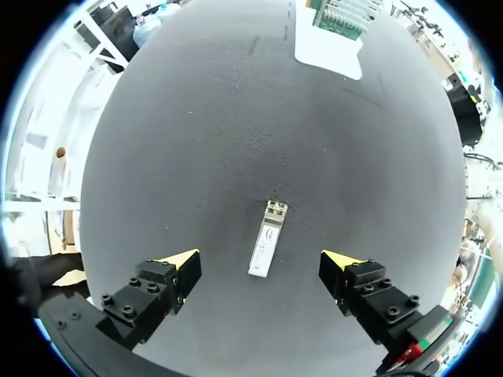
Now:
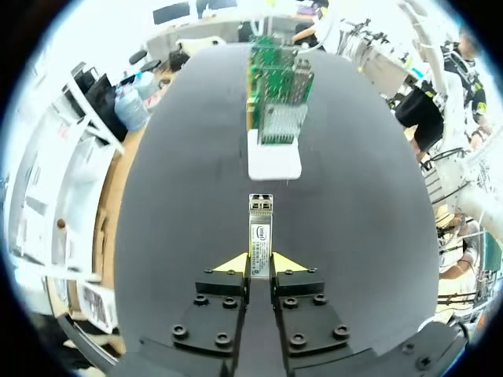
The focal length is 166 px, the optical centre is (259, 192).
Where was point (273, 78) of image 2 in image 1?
out of view
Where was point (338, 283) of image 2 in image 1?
[388, 234]
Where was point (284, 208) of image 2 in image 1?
[338, 104]
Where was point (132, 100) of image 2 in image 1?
[153, 27]
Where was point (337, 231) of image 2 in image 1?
[397, 161]
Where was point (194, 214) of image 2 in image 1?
[206, 85]
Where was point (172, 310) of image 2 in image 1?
[138, 233]
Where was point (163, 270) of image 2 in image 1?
[138, 165]
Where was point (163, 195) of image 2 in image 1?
[169, 68]
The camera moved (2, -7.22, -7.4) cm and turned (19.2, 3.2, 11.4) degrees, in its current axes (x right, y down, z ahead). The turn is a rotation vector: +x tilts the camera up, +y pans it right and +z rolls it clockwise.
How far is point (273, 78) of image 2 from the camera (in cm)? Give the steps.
In image 1: out of view, so can't triangulate
Depth: about 13.4 cm
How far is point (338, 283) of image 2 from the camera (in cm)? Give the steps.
In image 1: (388, 234)
Lens distortion: too large to triangulate
Depth: about 18.8 cm
